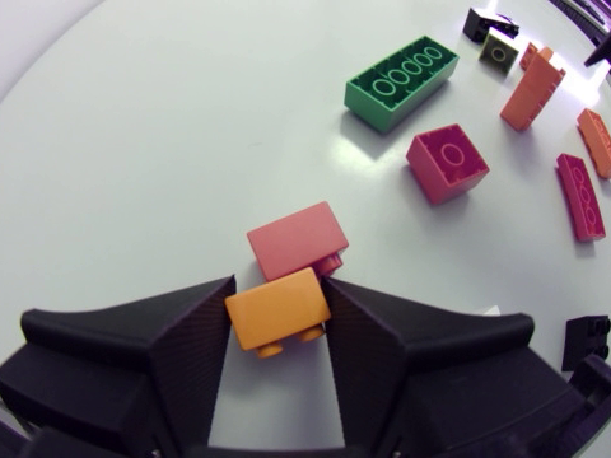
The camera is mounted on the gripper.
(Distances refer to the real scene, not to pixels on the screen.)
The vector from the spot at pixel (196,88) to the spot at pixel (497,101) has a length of 8.9 in.
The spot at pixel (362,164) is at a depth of 5.9 in.
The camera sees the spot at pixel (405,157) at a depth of 6.0 in.
